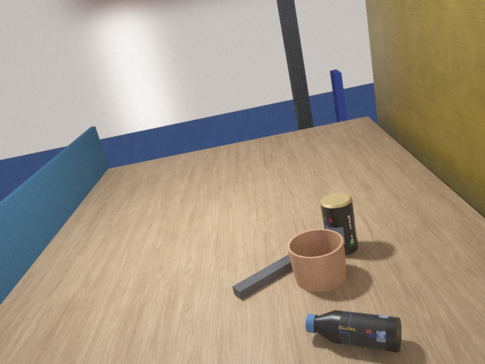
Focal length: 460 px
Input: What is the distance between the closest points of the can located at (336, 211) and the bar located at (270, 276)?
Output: 0.036 m
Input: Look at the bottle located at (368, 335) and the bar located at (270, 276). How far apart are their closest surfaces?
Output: 0.169 m
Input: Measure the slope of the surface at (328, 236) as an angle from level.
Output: 89 deg
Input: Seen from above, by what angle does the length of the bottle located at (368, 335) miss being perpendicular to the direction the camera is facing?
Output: 25 deg
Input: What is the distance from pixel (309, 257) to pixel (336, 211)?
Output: 0.130 m
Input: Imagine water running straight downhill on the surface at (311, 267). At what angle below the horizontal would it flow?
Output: 88 deg
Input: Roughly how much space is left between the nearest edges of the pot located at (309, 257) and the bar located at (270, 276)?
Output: 0.015 m
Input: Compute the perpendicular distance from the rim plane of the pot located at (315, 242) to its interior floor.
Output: 0.075 m
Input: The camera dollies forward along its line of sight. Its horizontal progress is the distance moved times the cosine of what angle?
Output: 21 deg
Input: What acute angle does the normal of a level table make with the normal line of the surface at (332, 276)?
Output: 86 deg
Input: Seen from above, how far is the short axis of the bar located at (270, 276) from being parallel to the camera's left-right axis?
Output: 60 deg
